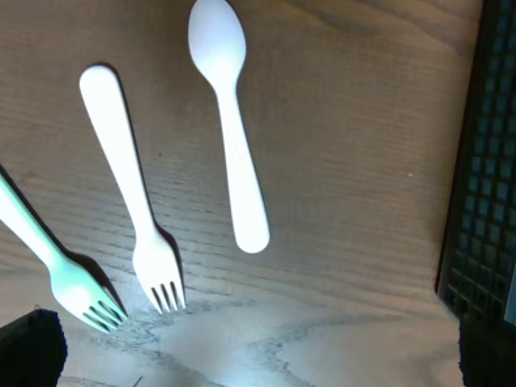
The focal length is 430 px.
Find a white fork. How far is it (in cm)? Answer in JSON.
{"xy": [154, 256], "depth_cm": 26.9}
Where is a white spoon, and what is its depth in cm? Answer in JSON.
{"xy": [216, 32], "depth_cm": 25.3}
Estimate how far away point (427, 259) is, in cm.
29.5
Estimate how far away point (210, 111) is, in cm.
26.5
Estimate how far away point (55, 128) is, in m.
0.256
